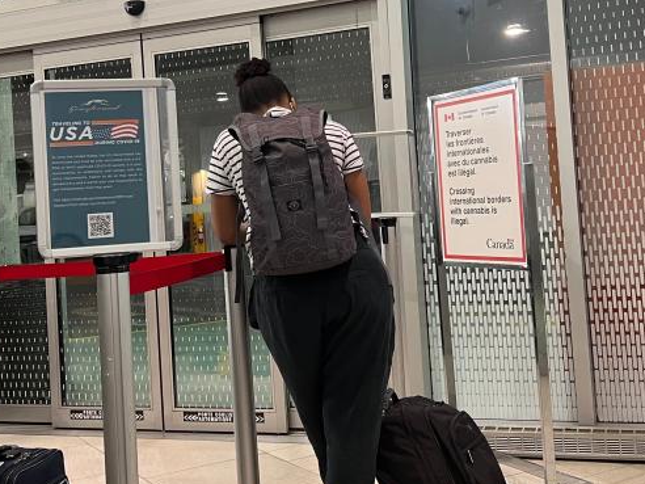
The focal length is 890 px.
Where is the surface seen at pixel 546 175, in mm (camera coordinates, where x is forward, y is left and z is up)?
(4470, -1111, 339)

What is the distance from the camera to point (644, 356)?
14.3ft

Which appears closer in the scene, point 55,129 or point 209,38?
point 55,129

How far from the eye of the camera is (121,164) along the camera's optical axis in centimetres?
209

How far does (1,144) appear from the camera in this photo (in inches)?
220

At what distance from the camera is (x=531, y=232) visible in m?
3.53

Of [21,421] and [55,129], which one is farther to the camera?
[21,421]

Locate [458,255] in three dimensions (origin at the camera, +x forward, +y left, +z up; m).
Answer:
(3.97, -0.60, -0.05)

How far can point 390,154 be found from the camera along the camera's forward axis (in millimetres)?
4689

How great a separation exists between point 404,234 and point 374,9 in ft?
4.01

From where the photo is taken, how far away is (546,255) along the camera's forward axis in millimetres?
4510

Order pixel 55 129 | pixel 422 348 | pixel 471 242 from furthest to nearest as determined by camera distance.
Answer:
pixel 422 348 > pixel 471 242 > pixel 55 129

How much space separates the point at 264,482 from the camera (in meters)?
4.13

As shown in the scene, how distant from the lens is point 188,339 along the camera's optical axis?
5.23m

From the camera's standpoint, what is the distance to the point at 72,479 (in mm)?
4294

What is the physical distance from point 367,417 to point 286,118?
0.92 m

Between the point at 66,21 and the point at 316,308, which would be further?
the point at 66,21

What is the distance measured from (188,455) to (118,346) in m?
2.91

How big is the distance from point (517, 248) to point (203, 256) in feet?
4.65

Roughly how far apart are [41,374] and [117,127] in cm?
384

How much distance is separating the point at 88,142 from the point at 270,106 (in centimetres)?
85

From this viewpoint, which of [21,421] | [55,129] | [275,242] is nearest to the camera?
[55,129]

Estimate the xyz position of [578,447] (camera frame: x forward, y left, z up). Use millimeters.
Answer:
(4376, -1205, -962)
